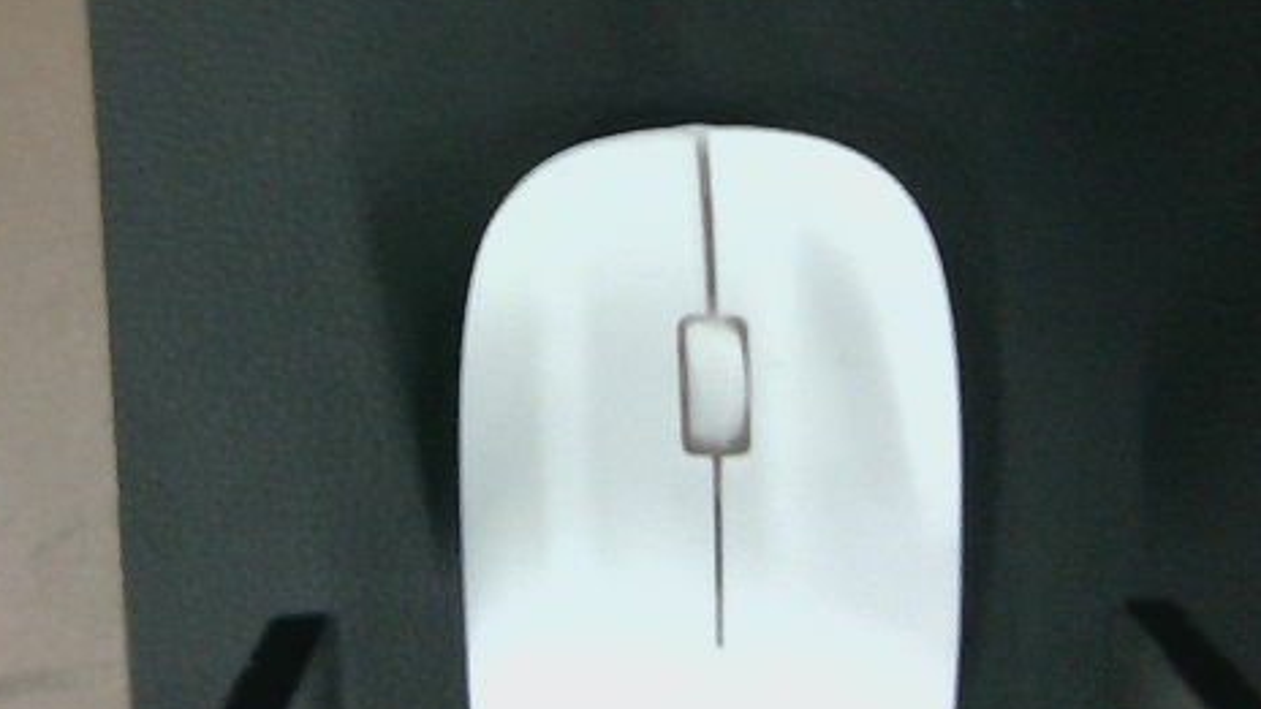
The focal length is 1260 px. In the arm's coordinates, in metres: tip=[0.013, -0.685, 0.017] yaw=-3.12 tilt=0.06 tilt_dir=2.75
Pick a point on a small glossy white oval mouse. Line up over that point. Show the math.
Small glossy white oval mouse: at (707, 449)
Going straight down, the gripper lands at: (716, 637)
Error right in the image ≈ -0.001 m
Error up in the image ≈ 0.027 m
Image right, in the arm's axes = (cos(yaw), sin(yaw)) = (cos(-3.12), sin(-3.12)) = (-1.000, -0.022)
Image up, in the arm's axes = (-sin(yaw), cos(yaw)) = (0.022, -1.000)
Move = error right · image right + error up · image up = -0.001 · (-1.000, -0.022) + 0.027 · (0.022, -1.000) = (0.002, -0.027) m
Goal = tip + move = (0.013, -0.685) + (0.002, -0.027) = (0.015, -0.712) m
Length of the move = √(0.002² + (-0.027)²) = 0.027 m
Lined up before moving (within 0.02 m)? 0.027 ≥ 0.02, so no
